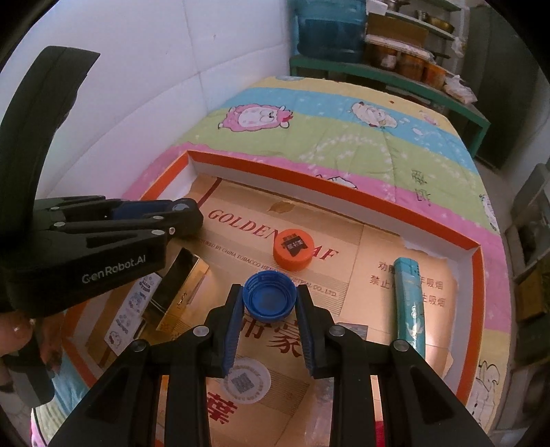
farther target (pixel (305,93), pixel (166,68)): pixel (305,93)
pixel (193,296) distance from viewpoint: 14 cm
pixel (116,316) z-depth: 13 cm
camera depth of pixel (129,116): 20 cm
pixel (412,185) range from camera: 20 cm
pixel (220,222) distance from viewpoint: 18 cm
